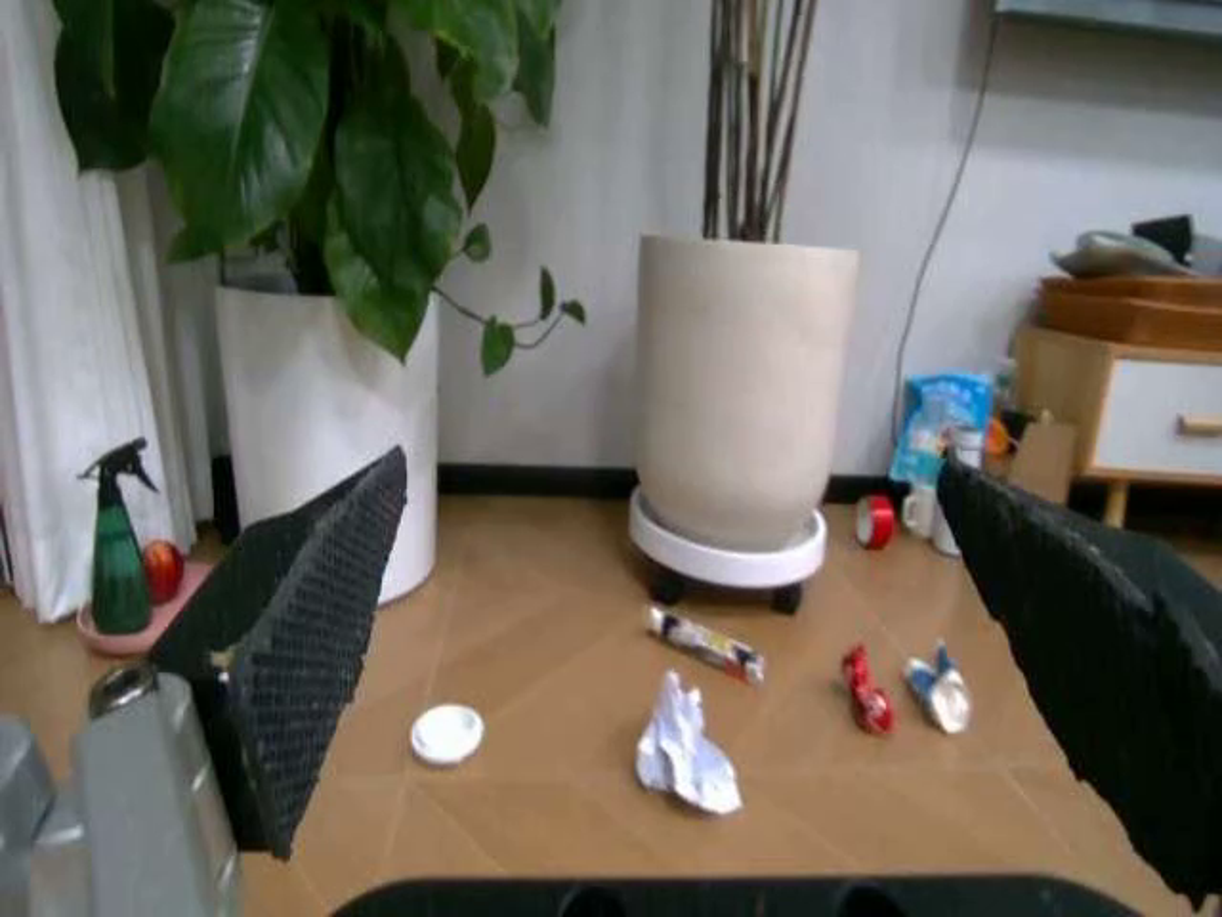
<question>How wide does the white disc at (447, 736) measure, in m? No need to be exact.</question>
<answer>0.10 m</answer>
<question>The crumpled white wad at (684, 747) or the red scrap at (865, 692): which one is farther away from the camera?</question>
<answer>The red scrap</answer>
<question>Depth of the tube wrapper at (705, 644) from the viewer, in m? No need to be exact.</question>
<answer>1.02 m</answer>
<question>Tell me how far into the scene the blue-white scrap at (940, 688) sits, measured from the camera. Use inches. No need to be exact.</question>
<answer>36 in</answer>
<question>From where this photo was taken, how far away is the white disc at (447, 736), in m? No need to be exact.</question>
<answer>0.82 m</answer>
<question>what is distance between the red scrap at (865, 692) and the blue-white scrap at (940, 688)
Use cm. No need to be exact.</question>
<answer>11 cm</answer>
